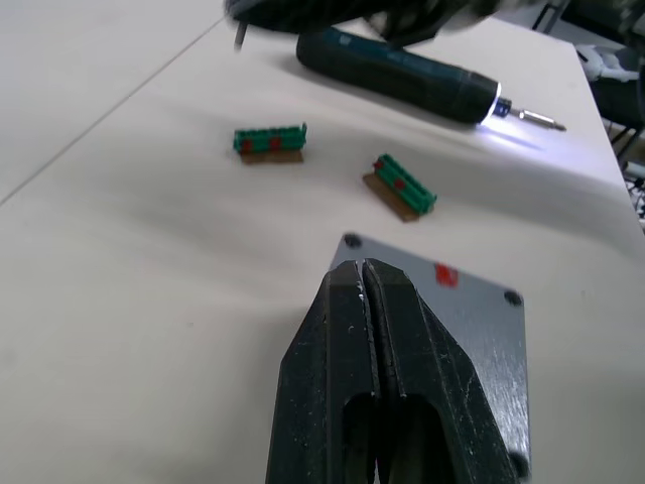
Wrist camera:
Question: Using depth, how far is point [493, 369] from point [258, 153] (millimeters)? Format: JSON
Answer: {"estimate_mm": 182}

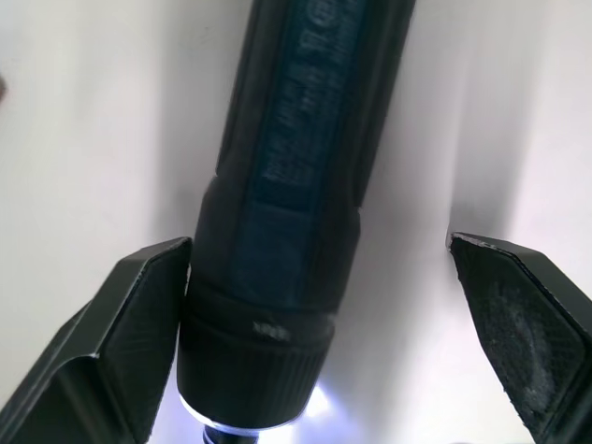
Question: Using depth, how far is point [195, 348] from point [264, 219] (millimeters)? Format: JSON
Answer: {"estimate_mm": 33}

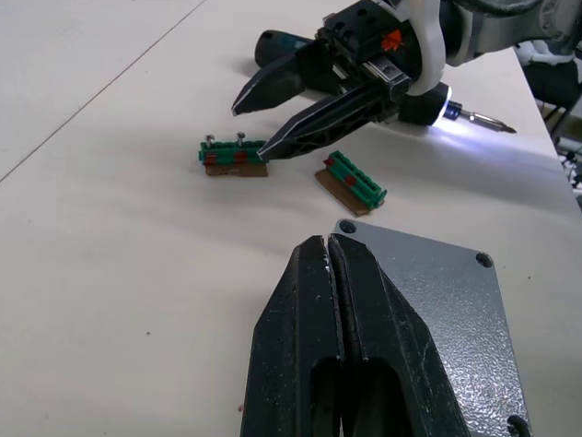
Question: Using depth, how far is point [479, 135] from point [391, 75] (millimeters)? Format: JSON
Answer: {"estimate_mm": 163}

